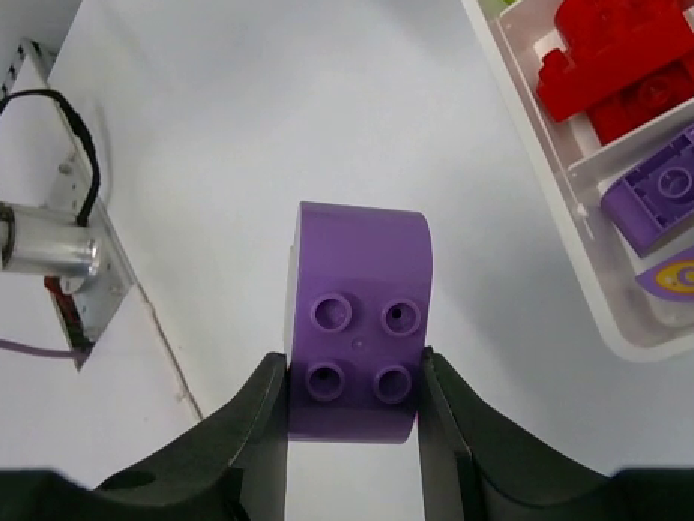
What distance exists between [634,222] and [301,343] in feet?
0.601

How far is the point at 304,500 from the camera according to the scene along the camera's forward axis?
15.44 inches

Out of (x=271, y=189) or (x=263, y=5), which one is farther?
(x=263, y=5)

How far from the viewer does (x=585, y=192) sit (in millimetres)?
263

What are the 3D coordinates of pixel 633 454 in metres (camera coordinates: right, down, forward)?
(0.133, 0.090, 0.265)

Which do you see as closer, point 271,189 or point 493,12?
point 493,12

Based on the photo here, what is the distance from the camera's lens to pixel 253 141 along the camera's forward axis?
0.463 metres

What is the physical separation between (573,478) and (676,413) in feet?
0.739

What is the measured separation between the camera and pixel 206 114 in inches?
19.90

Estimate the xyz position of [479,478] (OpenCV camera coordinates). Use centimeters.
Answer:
(1.7, 2.8, 7.3)

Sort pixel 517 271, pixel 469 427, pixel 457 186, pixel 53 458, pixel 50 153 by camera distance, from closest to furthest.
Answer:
pixel 469 427 < pixel 517 271 < pixel 457 186 < pixel 53 458 < pixel 50 153

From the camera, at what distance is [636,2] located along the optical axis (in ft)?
0.859

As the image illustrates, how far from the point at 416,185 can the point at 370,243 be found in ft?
0.738

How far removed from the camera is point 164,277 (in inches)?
20.57

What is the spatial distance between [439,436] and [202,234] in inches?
16.32

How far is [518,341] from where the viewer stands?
0.307m

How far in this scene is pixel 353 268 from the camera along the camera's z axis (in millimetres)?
137

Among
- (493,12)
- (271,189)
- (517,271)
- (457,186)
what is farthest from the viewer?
(271,189)

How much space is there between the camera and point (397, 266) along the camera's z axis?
5.49 inches

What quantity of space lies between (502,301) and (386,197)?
0.102 m

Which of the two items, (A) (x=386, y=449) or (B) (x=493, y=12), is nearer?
(B) (x=493, y=12)

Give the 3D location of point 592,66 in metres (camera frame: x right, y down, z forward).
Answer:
(0.106, -0.084, 0.253)

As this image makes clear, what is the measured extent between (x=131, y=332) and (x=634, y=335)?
445 mm
